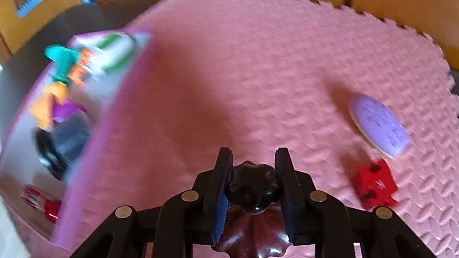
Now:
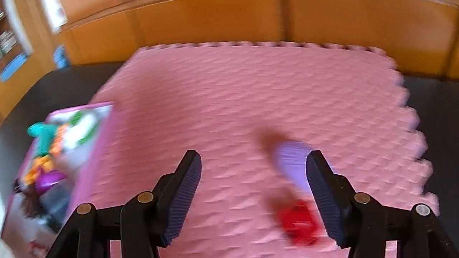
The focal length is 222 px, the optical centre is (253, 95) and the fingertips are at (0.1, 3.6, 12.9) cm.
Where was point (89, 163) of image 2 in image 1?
[116, 95]
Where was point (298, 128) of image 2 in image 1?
[366, 87]
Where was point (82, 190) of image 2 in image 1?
[104, 126]
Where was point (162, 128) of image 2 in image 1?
[212, 65]
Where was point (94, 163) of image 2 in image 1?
[123, 95]
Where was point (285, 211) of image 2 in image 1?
[360, 169]
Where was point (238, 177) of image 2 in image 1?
[308, 126]
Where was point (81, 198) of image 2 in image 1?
[102, 138]
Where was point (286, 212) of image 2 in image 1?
[363, 170]
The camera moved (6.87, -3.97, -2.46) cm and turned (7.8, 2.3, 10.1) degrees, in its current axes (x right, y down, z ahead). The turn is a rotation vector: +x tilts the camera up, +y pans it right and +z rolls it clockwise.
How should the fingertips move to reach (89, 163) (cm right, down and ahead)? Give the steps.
Same point in image 1: (116, 95)
Lens distortion: too large to triangulate
Depth ≈ 22.5 cm
Right of the camera ≈ -21.9 cm
Down from the camera ≈ 9.0 cm
From the fingertips = (right, down, depth) - fingertips = (-21.9, 9.0, 22.5) - (0.1, 3.6, 12.9) = (-22.0, 5.4, 9.6) cm
Would the fingertips close on that exact spot? no
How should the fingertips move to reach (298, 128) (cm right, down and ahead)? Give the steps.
Same point in image 1: (366, 87)
Lens distortion: too large to triangulate
Depth ≈ 27.7 cm
Right of the camera ≈ 5.8 cm
Down from the camera ≈ 4.2 cm
From the fingertips = (right, down, depth) - fingertips = (5.8, 4.2, 27.7) - (0.1, 3.6, 12.9) = (5.7, 0.6, 14.8) cm
Would the fingertips close on that exact spot? no
